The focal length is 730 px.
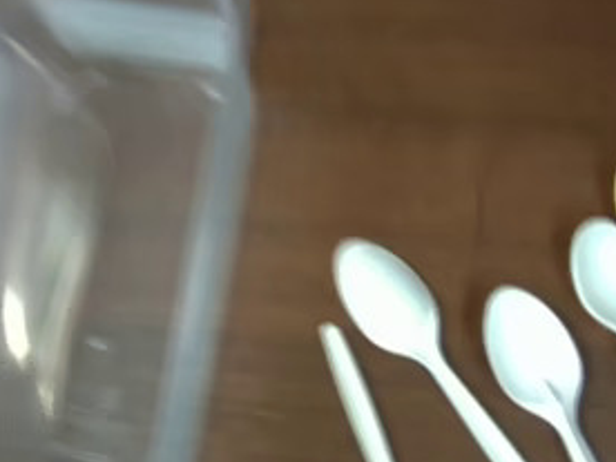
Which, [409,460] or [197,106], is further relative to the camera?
[197,106]

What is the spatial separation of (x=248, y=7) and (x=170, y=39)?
0.044m

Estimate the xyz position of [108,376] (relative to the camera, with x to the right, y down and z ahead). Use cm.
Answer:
(-10.2, 7.4, 35.7)

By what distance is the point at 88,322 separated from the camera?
36.1 centimetres

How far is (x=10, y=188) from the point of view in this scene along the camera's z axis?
1.230 ft

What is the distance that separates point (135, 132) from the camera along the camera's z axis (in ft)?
1.229

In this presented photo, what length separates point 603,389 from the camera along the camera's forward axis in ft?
1.123

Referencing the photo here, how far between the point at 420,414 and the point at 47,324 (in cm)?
19.3

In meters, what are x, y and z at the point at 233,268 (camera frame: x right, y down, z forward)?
(-0.038, 0.019, 0.362)

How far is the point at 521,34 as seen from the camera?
37.1 centimetres

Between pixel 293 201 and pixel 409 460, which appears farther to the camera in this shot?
pixel 293 201

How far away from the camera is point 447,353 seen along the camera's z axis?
34.9cm

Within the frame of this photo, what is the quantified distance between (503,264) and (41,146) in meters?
0.243

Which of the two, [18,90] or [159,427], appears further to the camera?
[18,90]

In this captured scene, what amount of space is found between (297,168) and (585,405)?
17.6cm

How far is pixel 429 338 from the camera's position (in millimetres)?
350

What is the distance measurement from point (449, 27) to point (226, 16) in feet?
0.371

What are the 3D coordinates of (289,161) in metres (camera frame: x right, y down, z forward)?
(-0.010, -0.034, 0.368)

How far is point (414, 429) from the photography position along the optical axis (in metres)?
0.344

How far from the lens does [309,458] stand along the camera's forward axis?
34.5cm

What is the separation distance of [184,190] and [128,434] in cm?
12.6
